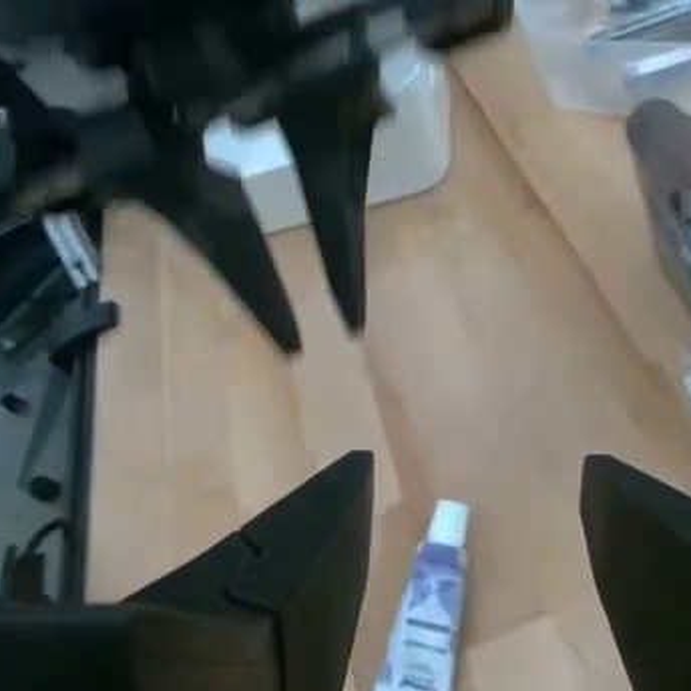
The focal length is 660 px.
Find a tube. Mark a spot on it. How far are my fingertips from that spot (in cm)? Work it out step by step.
Where the fingertips would meet: pixel (491, 478), depth ≈ 10.9 cm
Tube: pixel (424, 623), depth ≈ 27.8 cm
Forward = object depth − fingertip depth = 27.8 − 10.9 = 16.9 cm
Right of the fingertips ≈ -1.2 cm
Down from the fingertips ≈ 9.1 cm
Distance = √(forward² + right² + down²) = √(16.9² + (-1.2)² + 9.1²) = 19.2 cm
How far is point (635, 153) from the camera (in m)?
0.295
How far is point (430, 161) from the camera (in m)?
0.434
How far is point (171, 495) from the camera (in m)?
0.383
